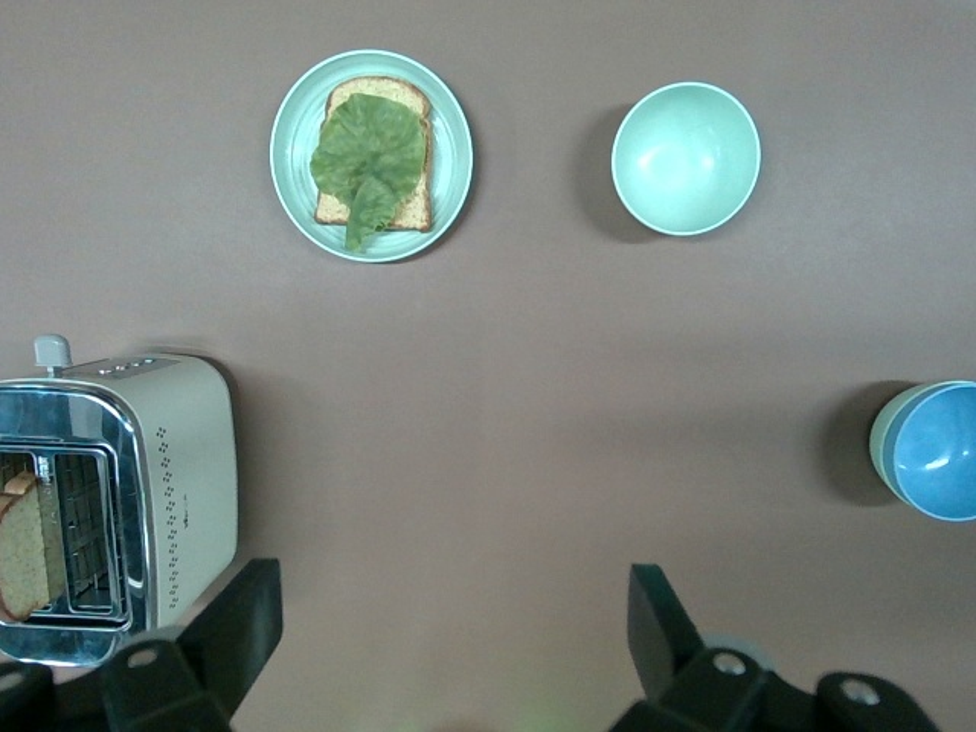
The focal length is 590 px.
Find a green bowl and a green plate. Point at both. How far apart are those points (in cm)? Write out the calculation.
Green bowl: at (687, 145), depth ≈ 57.8 cm
Green plate: at (302, 107), depth ≈ 58.3 cm
Difference across the image ≈ 38.2 cm
Depth difference = 58.3 - 57.8 = 0.5 cm
Distance = sqrt(difference across the image^2 + depth difference^2) = sqrt(38.2^2 + 0.5^2) = 38.2 cm
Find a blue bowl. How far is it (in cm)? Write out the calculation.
Position in the image: (923, 446)
Edges: (924, 388), (924, 513)
Apparent size = 513 - 388 = 125 px
Physical size ≈ 12.7 cm
Depth = focal length * physical size / apparent size = 590 * 12.7 / 125 = 59.9 cm
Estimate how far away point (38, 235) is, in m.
0.621
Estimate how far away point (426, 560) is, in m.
0.668
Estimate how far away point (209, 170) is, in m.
0.605
